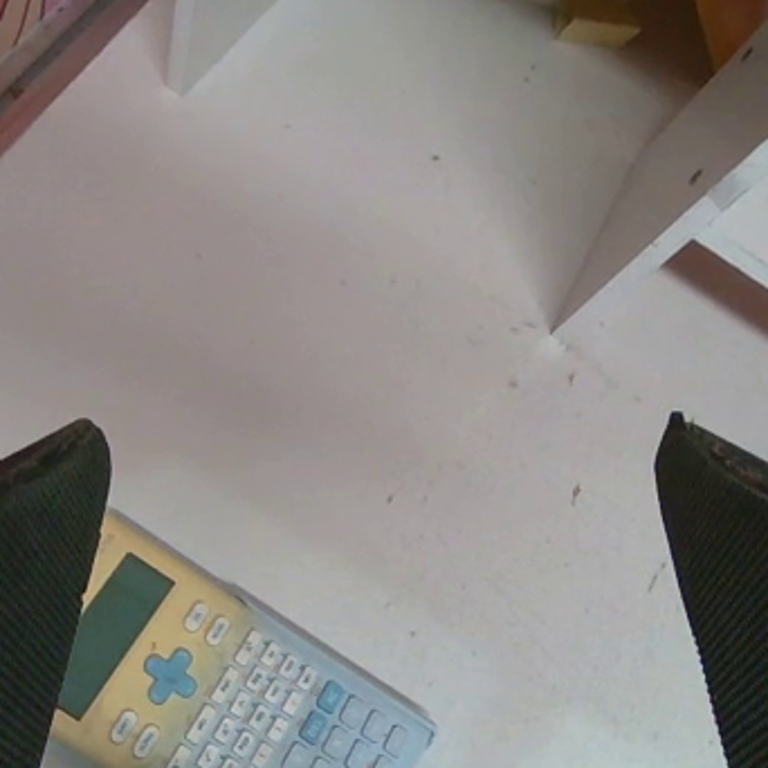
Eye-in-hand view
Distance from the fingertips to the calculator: 0.235 m.
